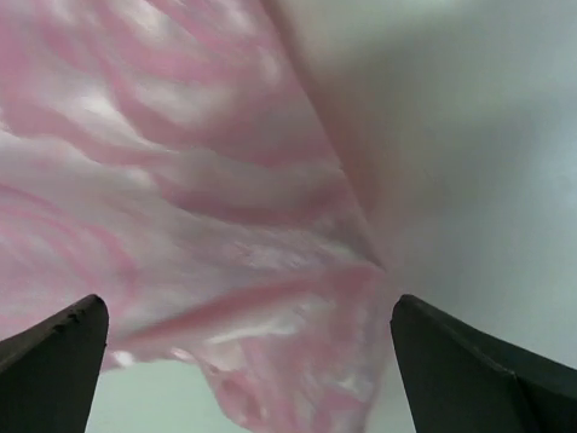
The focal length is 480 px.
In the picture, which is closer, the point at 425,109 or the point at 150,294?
the point at 425,109

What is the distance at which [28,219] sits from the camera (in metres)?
0.202

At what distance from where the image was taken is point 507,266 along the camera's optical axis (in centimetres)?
17.1

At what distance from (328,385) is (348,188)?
91 millimetres

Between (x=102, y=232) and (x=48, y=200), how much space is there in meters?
0.027

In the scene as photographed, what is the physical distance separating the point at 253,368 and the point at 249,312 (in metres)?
0.032

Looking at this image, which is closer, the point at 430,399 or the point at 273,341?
the point at 430,399

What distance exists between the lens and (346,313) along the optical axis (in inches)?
7.66

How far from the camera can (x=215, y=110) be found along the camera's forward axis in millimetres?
174

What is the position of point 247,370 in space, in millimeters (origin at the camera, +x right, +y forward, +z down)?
(-19, 219, 72)

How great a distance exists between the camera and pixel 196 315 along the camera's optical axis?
211 mm

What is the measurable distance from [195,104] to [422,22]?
0.269 ft

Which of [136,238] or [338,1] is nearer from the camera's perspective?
[338,1]

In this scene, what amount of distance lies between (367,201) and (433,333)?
0.068 metres

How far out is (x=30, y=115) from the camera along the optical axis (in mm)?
187

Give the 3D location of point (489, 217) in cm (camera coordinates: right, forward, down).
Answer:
(6.7, 16.5, 0.0)

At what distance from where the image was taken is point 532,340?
7.18 inches

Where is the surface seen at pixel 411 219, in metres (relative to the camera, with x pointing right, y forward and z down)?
(0.044, 0.173, 0.001)

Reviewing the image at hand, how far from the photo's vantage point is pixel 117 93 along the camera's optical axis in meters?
0.180

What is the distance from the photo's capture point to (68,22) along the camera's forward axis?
0.172 m

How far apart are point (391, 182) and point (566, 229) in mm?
57
